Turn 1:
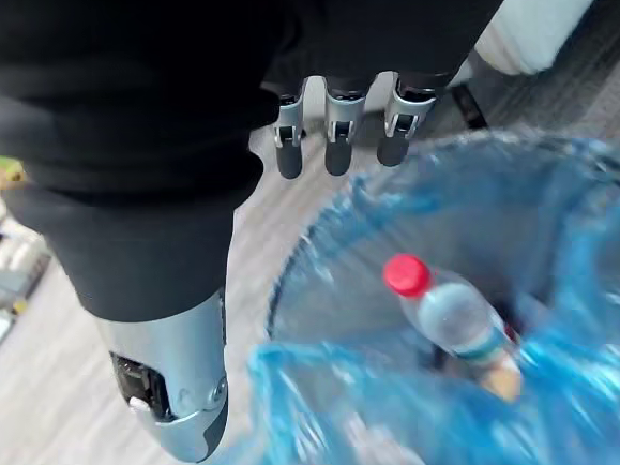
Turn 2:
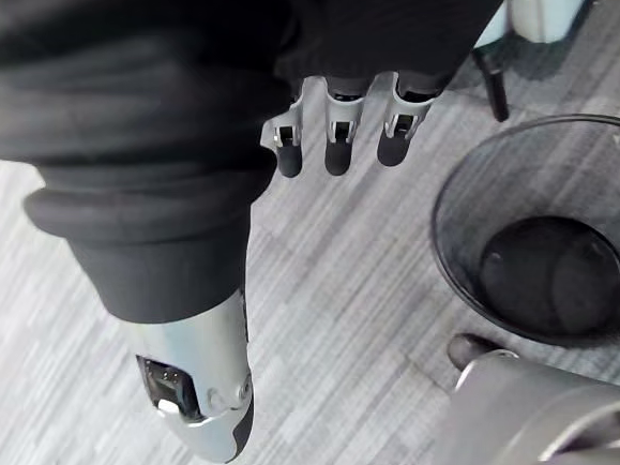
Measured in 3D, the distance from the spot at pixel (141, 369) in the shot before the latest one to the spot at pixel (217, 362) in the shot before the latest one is 2 cm.
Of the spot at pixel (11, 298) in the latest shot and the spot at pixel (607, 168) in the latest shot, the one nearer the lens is the spot at pixel (607, 168) in the latest shot.
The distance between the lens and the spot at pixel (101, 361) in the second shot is 91 cm.
